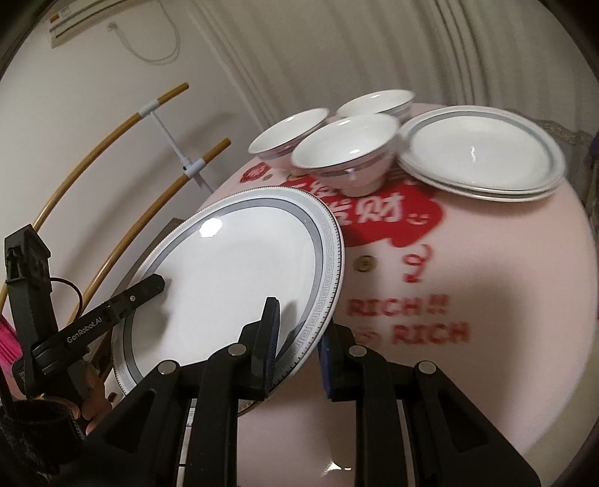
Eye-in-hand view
How far away does the point at [220, 86] sit from the point where this was shot? Round it.
The camera is 130 cm from the point at [220, 86].
How far away does the point at [311, 72] sit from the point where this was shot? Round it.
The camera is 103 cm from the point at [311, 72].
How far away does the point at [441, 344] sit from the point where this was shot? Round it.
The camera is 11 cm from the point at [441, 344].
How far away does the point at [326, 345] sit from the point where this was shot? Round it.
The camera is 8 cm from the point at [326, 345].
